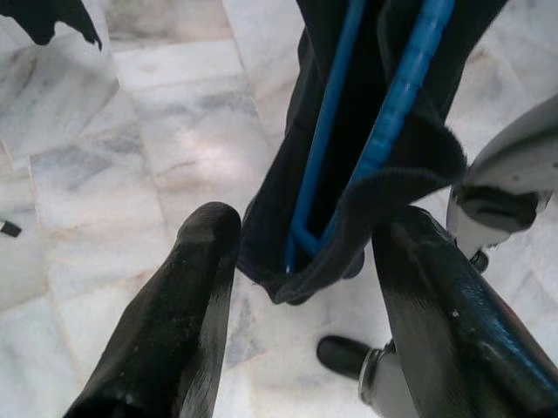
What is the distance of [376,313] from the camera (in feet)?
2.26

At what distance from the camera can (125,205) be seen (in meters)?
0.77

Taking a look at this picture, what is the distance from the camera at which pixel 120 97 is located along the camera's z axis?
84.2 cm

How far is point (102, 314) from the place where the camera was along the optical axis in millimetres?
699

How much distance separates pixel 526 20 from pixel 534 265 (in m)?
0.65

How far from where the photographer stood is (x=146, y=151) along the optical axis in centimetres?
80.1

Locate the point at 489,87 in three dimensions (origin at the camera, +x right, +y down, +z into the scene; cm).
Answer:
(51.6, -31.0, 86.7)

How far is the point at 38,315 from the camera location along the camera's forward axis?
0.70 m

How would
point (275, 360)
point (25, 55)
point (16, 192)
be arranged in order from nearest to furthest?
point (275, 360)
point (16, 192)
point (25, 55)

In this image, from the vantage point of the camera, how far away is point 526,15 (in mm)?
924

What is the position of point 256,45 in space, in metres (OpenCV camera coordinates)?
(-0.062, -0.420, 0.882)

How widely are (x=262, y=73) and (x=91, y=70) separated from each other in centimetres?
42.8

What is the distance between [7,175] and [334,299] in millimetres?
774

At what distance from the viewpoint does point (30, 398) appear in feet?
2.16

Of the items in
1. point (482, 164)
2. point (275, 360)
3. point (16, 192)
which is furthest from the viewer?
point (16, 192)

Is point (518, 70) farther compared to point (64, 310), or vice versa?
point (518, 70)

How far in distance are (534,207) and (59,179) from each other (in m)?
0.87

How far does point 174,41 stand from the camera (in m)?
0.88

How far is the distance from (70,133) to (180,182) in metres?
0.30

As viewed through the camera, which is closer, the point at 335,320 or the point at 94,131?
the point at 335,320

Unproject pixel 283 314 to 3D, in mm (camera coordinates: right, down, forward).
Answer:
(5, 201, 687)

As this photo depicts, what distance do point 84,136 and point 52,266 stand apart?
30.3 centimetres
